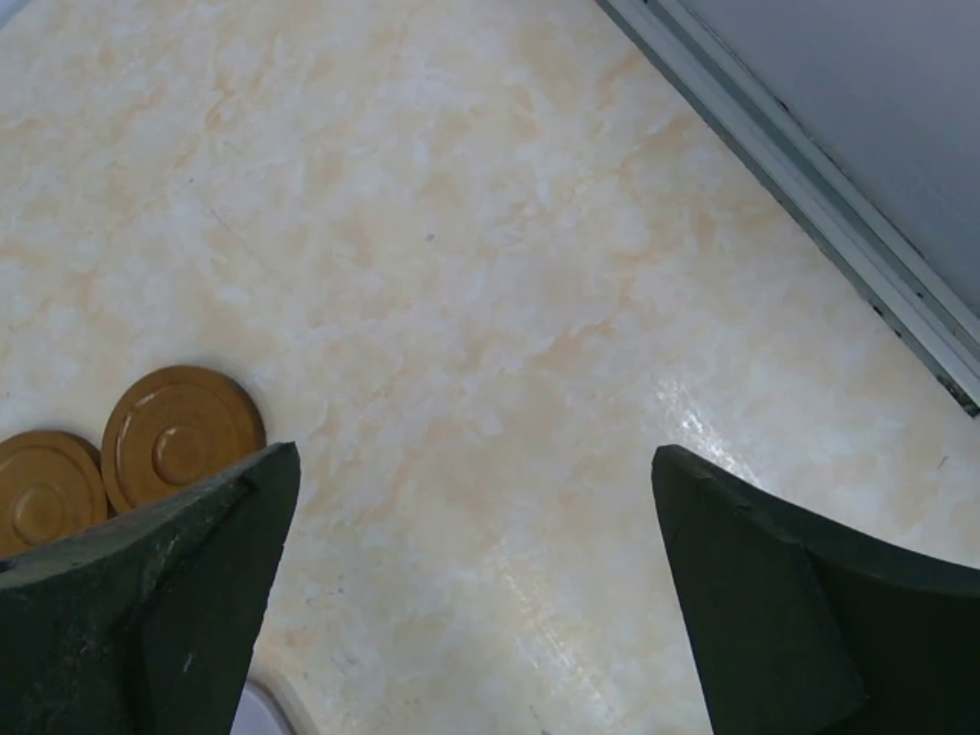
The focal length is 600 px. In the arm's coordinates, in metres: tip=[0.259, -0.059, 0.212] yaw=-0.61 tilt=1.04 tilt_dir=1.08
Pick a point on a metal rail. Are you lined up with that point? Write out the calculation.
Metal rail: pixel (812, 184)
Going straight down, the gripper lands at: (547, 462)
Offset right in the image ≈ 0.151 m
Offset up in the image ≈ 0.153 m
Image right, in the arm's axes = (cos(yaw), sin(yaw)) = (cos(-0.61), sin(-0.61)) = (0.820, -0.573)
Image up, in the arm's axes = (-sin(yaw), cos(yaw)) = (0.573, 0.820)
Move = offset right × image right + offset up × image up = 0.151 × (0.820, -0.573) + 0.153 × (0.573, 0.820) = (0.211, 0.039) m
New position = tip + move = (0.259, -0.059) + (0.211, 0.039) = (0.470, -0.020) m
Distance to move = √(0.211² + 0.039²) = 0.215 m
Lined up (within 0.02 m)? 0.215 ≥ 0.02, so no
